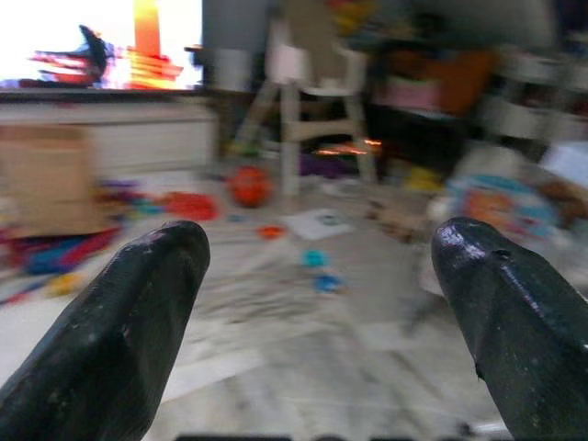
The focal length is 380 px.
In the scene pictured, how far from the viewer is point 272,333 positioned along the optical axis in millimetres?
1059

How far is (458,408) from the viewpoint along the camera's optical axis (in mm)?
938

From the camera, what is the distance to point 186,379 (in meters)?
0.92

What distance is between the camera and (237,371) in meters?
0.95

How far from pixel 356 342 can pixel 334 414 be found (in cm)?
22.7

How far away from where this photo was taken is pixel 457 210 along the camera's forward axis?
4.177 ft

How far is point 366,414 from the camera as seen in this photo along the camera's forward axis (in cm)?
89.9

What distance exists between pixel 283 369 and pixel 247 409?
0.441ft

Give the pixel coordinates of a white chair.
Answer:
[312,102]

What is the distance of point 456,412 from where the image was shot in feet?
3.05

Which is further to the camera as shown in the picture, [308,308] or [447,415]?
[308,308]

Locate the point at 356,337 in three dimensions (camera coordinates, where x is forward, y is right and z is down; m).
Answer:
(1.085, 0.170, 0.342)

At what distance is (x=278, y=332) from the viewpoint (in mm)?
1065

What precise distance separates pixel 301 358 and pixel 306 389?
86 mm

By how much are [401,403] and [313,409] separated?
221 millimetres

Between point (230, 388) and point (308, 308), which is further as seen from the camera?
point (308, 308)

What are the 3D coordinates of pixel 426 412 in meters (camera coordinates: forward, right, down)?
(0.922, 0.319, 0.475)
